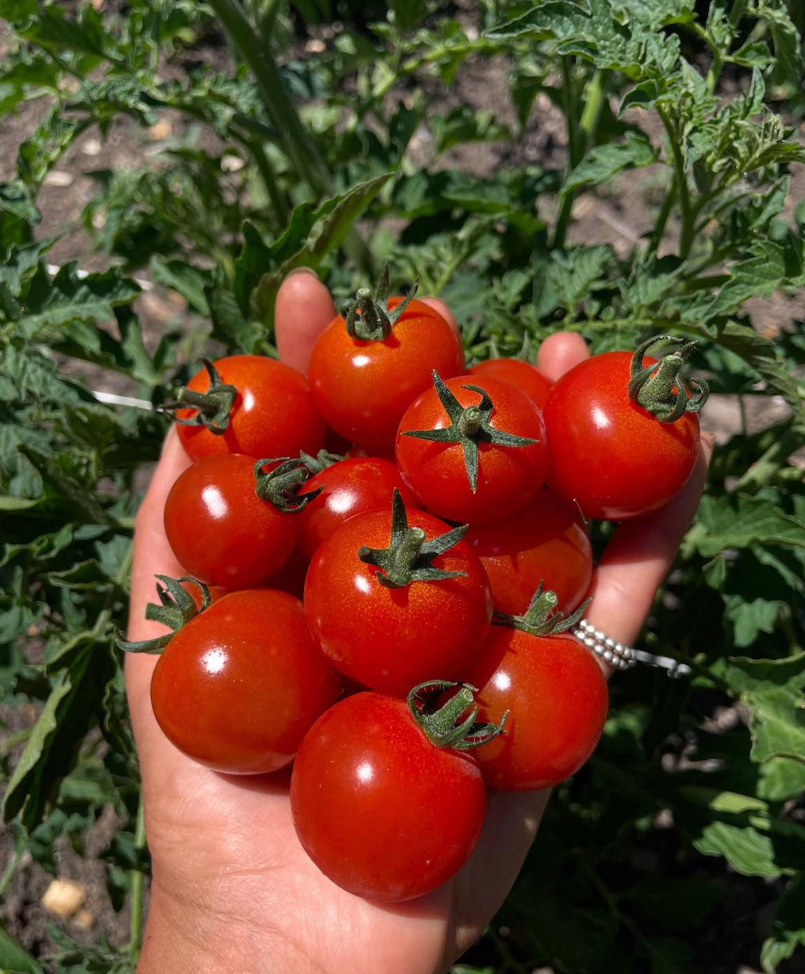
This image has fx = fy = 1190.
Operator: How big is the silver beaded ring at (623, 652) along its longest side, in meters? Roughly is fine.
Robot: 0.02
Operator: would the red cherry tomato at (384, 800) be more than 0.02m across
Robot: yep
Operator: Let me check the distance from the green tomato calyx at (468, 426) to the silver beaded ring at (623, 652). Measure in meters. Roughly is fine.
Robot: 0.06
